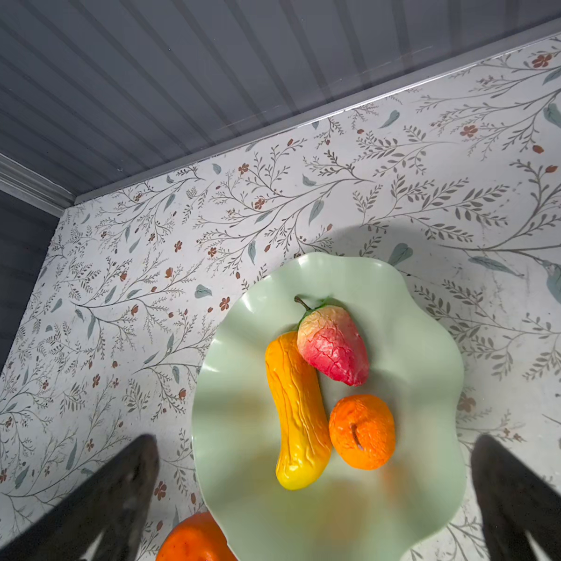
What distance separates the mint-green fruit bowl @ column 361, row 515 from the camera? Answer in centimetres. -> Approximately 22.8 centimetres.
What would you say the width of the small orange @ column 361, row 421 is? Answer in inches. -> Around 1.9 inches across.
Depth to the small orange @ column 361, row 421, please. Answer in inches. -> 9.3 inches, roughly.
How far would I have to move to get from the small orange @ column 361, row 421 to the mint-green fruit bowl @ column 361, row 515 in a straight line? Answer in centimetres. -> ~6.1 centimetres
